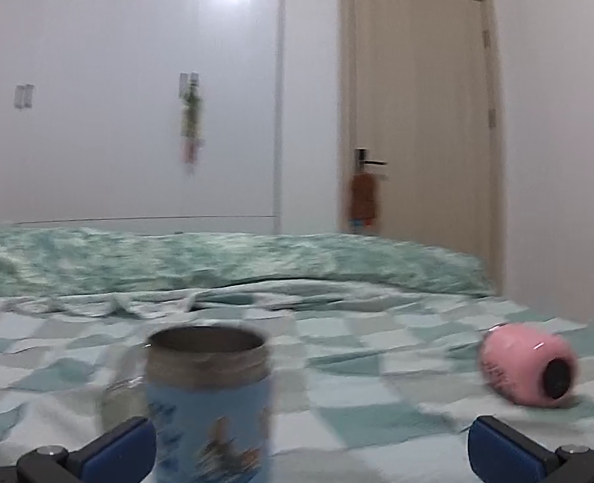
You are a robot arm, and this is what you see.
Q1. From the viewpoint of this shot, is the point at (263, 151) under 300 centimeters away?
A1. yes

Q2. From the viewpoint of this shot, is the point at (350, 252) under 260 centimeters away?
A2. yes

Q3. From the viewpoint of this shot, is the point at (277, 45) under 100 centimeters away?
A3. no

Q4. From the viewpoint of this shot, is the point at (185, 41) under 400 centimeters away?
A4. yes

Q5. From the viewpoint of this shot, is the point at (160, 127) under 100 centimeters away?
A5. no

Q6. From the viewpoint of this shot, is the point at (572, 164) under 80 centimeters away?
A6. no

